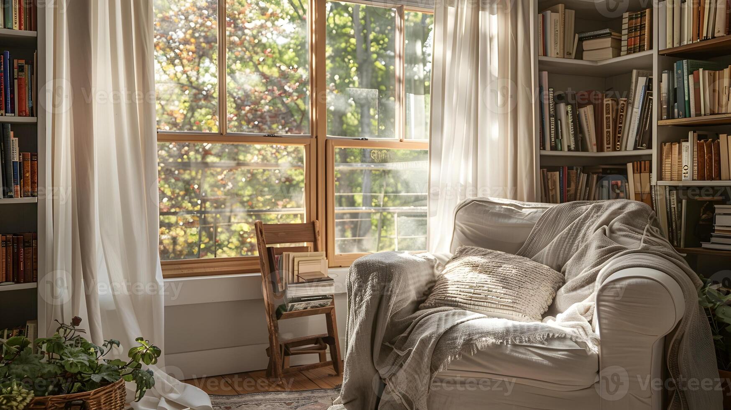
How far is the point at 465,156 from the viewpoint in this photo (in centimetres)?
316

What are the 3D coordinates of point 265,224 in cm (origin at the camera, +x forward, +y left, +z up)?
(290, 52, -10)

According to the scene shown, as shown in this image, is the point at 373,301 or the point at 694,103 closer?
the point at 373,301

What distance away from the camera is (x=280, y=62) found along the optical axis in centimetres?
310

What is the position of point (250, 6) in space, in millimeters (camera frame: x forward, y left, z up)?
(3031, 627, 1078)

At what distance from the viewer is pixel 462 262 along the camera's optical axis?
2.36 meters

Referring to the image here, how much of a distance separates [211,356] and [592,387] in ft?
6.27

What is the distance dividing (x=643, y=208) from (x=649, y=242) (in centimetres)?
26

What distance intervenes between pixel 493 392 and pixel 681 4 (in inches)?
83.6

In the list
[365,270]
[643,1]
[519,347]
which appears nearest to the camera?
[519,347]

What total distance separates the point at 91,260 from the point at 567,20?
2818mm

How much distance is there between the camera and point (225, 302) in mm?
2928

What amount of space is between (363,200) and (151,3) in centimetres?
151

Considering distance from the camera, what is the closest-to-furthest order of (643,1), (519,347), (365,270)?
(519,347), (365,270), (643,1)

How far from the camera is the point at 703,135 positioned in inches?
105

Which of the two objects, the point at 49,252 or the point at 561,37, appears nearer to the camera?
the point at 49,252

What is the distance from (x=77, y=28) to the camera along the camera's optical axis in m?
2.46

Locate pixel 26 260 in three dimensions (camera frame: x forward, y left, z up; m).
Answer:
(2.29, 1.39, -0.23)

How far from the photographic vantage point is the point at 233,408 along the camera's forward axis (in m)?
2.46

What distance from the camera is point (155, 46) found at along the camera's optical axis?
286 centimetres

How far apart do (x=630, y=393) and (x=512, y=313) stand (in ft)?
1.56

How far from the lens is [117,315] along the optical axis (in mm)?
2502
